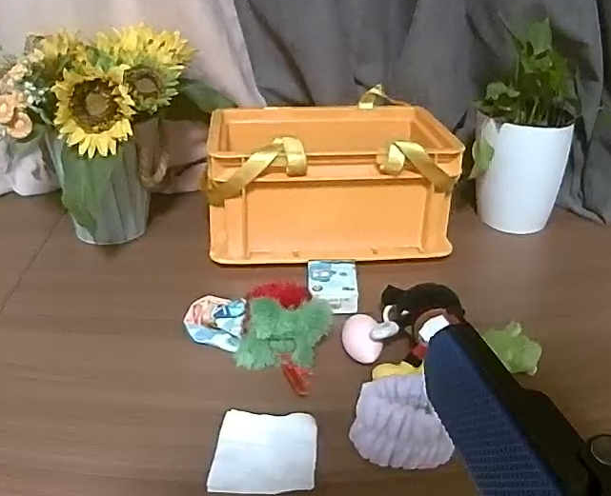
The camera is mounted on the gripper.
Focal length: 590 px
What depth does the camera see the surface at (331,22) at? 74.8cm
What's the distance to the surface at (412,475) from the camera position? 41.3cm
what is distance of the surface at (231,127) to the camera 75.5cm
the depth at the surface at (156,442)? 43.1cm
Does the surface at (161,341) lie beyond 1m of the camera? no
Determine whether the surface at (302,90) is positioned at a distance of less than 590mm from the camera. no
